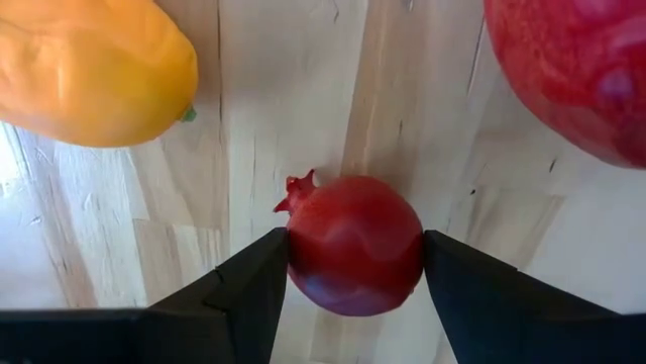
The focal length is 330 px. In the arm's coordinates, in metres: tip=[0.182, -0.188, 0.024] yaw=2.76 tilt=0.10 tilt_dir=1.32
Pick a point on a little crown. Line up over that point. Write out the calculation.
Little crown: at (352, 243)
Spot straight below the gripper: (356, 242)
Error right in the picture ≈ -0.002 m
Error up in the picture ≈ 0.009 m
Picture right, in the arm's axes = (cos(yaw), sin(yaw)) = (cos(2.76), sin(2.76)) = (-0.928, 0.372)
Picture up, in the arm's axes = (-sin(yaw), cos(yaw)) = (-0.372, -0.928)
Move = error right × picture right + error up × picture up = -0.002 × (-0.928, 0.372) + 0.009 × (-0.372, -0.928) = (-0.001, -0.009) m
Goal = tip + move = (0.182, -0.188) + (-0.001, -0.009) = (0.181, -0.197) m
Distance to move = √((-0.001)² + (-0.009)²) = 0.009 m
Lined up to begin with (within 0.02 m)? 0.009 < 0.02, so yes
